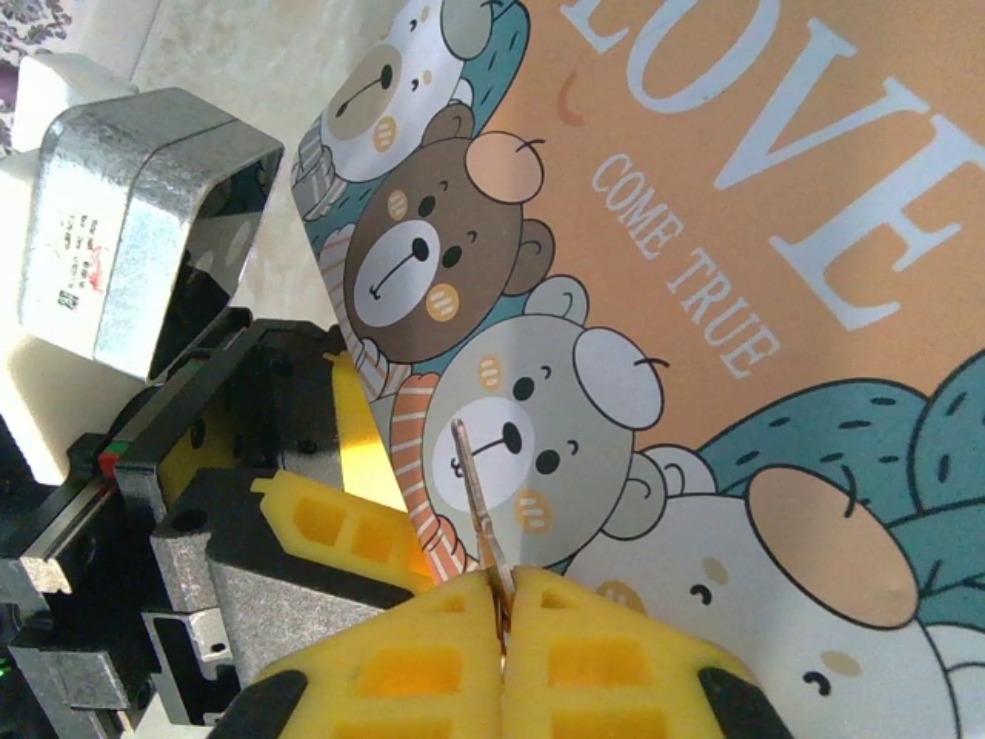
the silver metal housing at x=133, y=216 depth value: 8.7 centimeters.
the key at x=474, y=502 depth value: 10.2 centimeters.
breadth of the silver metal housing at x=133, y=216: 3.8 centimeters.
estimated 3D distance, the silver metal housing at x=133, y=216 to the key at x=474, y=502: 6.8 centimeters.
